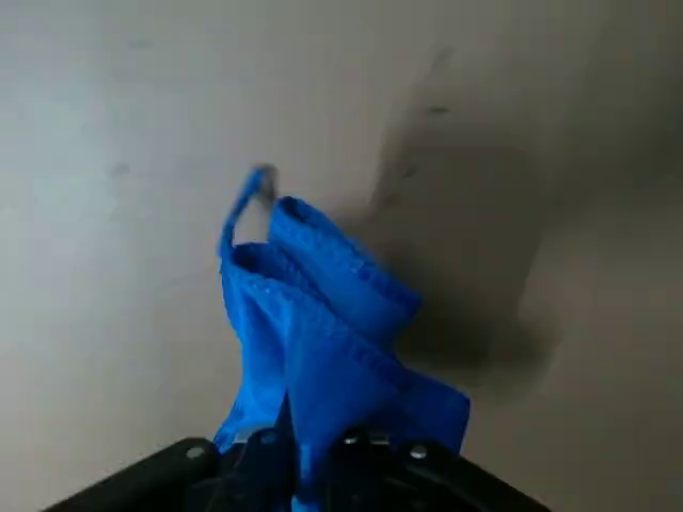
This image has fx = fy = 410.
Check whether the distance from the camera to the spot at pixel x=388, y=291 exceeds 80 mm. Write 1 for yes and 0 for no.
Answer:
1
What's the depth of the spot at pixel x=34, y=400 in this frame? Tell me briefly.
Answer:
258 mm.
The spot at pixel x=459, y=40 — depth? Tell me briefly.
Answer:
Depth: 149 mm.
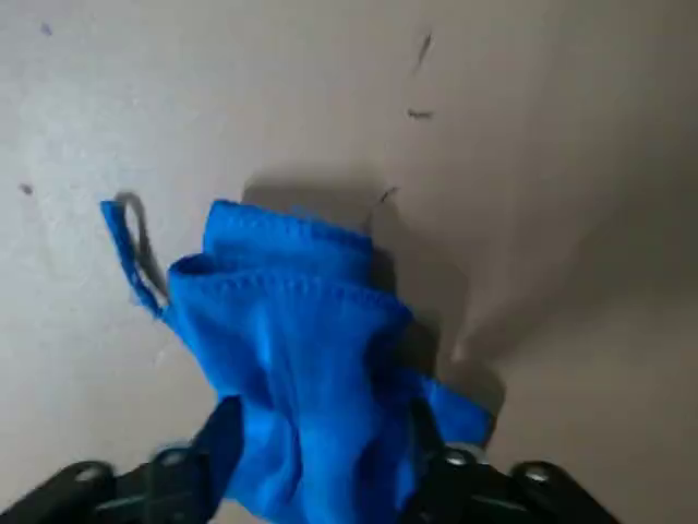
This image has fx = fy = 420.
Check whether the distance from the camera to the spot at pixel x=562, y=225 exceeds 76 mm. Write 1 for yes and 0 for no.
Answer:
1
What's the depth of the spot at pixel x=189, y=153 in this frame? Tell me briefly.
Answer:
144 mm.
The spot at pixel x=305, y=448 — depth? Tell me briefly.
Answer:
Depth: 146 mm.
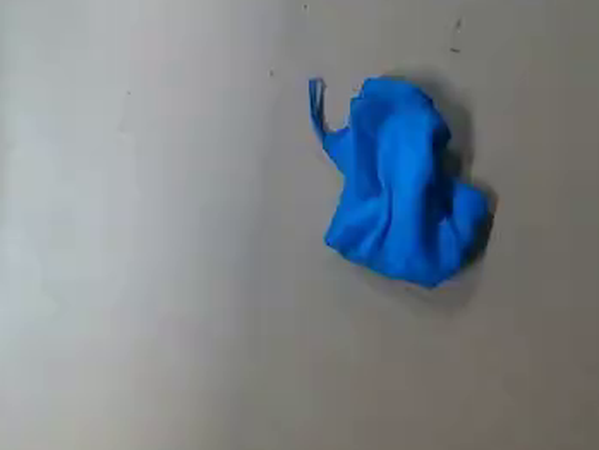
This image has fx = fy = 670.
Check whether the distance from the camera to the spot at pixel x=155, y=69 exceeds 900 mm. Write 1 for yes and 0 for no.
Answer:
0
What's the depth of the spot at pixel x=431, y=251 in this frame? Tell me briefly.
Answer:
504 mm.
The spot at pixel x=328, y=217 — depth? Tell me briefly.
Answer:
Depth: 541 mm.
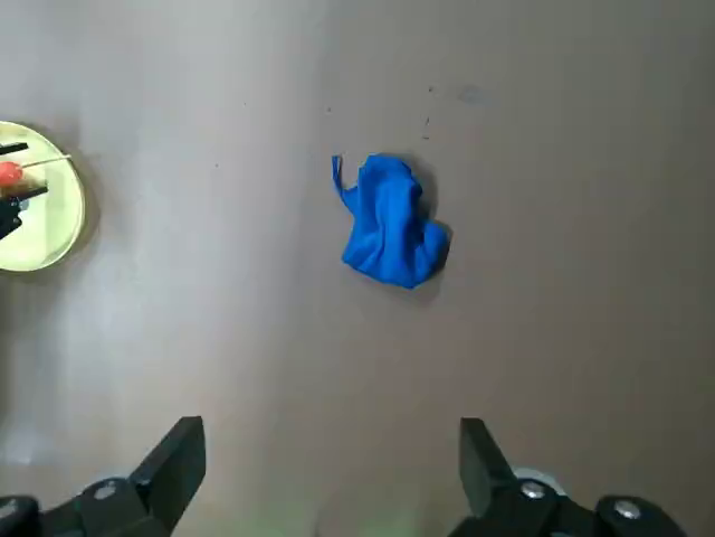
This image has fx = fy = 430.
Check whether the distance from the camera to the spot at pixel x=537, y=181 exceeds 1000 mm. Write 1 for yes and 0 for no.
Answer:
0
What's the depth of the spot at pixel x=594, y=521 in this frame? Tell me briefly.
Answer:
93 mm.
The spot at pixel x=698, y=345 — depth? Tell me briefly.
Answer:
Depth: 560 mm.
